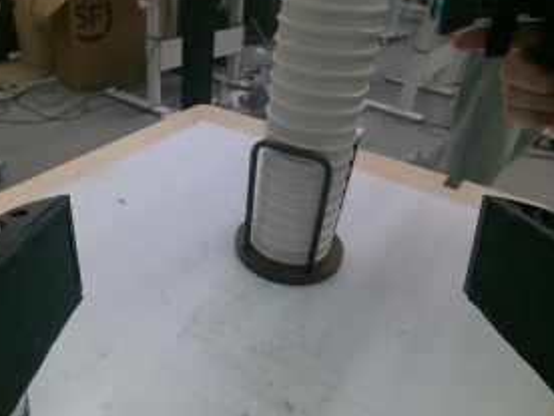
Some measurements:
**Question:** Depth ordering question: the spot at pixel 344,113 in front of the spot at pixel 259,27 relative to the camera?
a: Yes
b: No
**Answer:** a

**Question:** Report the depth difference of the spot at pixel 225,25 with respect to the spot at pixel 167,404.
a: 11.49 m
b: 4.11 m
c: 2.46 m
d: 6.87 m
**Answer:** c

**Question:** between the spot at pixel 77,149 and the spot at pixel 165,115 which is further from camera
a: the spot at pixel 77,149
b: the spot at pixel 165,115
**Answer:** b

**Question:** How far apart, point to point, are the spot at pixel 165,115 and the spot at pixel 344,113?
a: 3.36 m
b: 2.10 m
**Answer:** b

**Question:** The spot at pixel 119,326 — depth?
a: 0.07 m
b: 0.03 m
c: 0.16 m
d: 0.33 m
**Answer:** d

